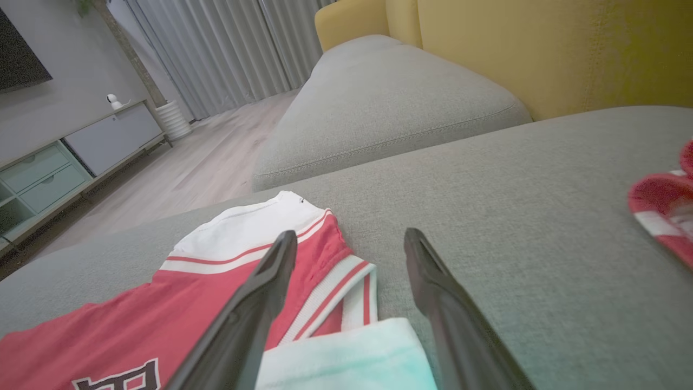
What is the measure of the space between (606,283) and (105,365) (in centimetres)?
30.8

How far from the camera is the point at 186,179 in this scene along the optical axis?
170.9cm

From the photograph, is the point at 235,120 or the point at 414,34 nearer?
the point at 414,34

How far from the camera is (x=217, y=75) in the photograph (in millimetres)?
3232

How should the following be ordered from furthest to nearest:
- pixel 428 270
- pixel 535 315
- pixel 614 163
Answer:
pixel 614 163, pixel 535 315, pixel 428 270

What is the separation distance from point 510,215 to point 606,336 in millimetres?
90

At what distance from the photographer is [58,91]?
197.9 cm

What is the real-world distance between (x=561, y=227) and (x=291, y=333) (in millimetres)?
180

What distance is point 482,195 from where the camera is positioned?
0.213m

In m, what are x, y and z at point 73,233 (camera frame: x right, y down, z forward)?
(-1.658, 0.100, 1.555)

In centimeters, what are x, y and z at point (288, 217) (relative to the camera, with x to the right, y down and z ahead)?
(-5.4, 0.1, 24.7)

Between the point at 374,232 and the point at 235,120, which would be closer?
the point at 374,232

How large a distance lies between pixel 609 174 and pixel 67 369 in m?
0.420

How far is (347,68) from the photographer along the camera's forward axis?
1.009 metres

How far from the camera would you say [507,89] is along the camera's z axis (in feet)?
1.802

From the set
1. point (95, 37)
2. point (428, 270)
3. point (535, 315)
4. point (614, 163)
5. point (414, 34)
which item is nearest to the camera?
point (428, 270)

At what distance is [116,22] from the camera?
2369mm

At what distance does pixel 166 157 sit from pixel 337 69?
2.042 metres

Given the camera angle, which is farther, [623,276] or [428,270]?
[623,276]

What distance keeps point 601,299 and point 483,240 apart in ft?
0.214

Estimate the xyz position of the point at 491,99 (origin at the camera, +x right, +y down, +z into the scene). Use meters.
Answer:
(0.258, -0.209, 0.471)

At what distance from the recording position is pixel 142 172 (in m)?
2.208

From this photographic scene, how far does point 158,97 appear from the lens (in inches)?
108.76
